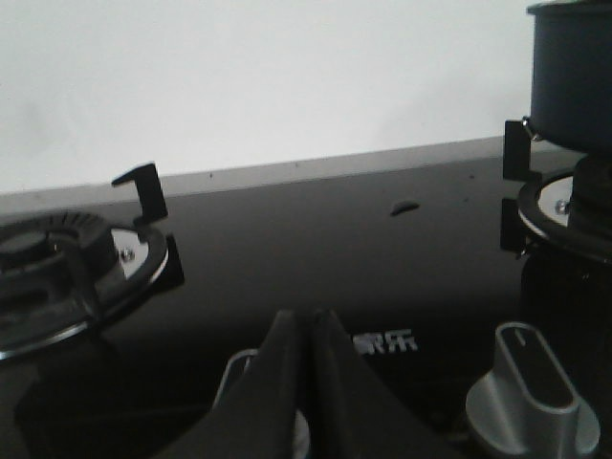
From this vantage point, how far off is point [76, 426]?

The camera is 0.21 m from point [76, 426].

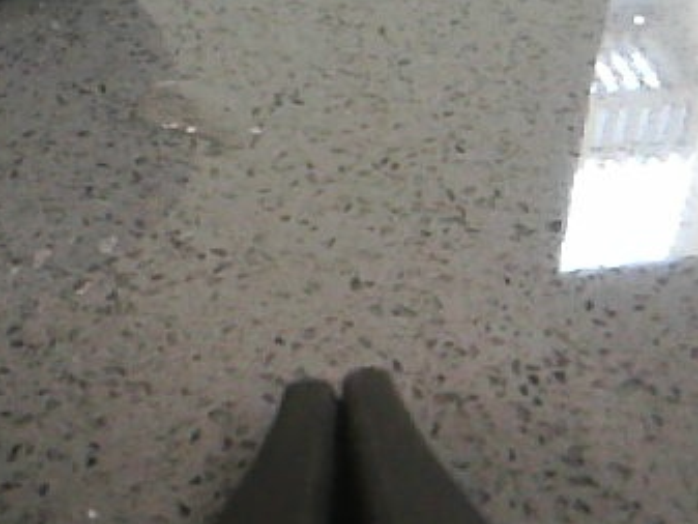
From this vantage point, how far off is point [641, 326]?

The camera is 0.18 m from point [641, 326].

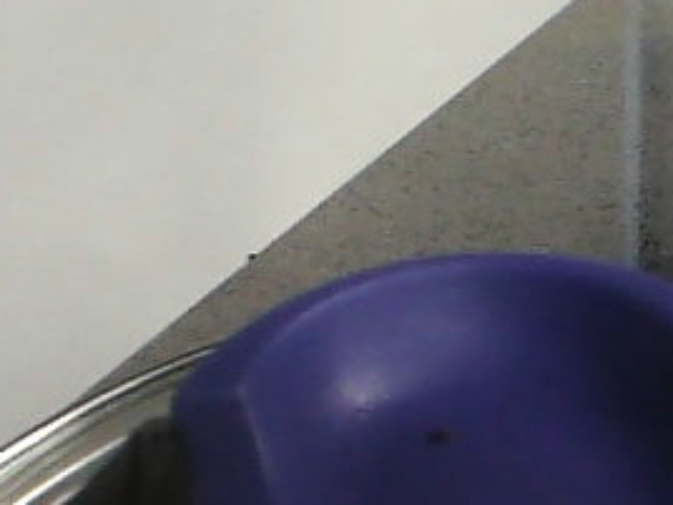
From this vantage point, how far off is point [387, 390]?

The camera is 0.13 m from point [387, 390].

